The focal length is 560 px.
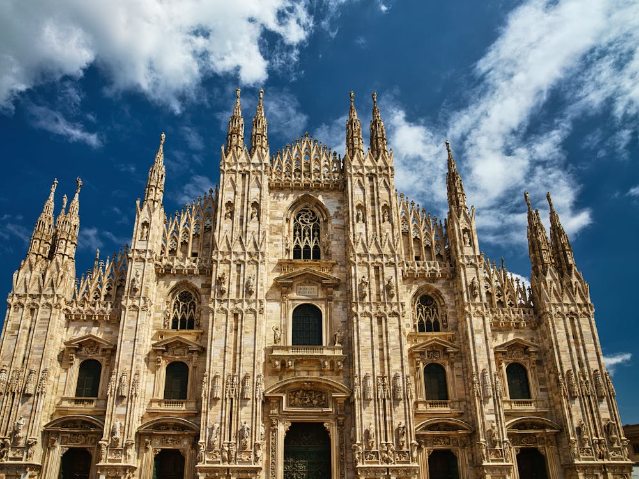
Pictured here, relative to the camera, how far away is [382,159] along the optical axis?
35.2 meters

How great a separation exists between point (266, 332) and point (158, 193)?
423 inches

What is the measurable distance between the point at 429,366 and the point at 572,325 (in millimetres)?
8146

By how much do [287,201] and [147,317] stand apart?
35.5 feet

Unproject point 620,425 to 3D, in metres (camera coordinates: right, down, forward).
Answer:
(15.19, 9.41, 28.64)

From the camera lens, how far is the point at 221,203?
32.8 meters

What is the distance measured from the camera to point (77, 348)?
29460mm

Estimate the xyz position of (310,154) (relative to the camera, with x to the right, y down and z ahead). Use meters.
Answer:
(-0.56, -5.44, 35.84)

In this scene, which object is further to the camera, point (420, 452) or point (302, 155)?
point (302, 155)

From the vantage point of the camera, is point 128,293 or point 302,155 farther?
point 302,155

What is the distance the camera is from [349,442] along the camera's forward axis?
28.1m

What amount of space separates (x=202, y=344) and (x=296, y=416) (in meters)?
6.30

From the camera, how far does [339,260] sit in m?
32.8

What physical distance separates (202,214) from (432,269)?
14106 mm

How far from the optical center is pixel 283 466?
27680 millimetres

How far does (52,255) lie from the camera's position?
32.0 meters

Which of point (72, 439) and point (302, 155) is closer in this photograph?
point (72, 439)

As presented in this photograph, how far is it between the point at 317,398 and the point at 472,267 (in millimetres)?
11477

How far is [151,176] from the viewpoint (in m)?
33.7

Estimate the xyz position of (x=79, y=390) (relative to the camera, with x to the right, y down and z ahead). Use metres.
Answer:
(-12.62, 7.95, 29.00)

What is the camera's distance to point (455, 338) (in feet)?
102
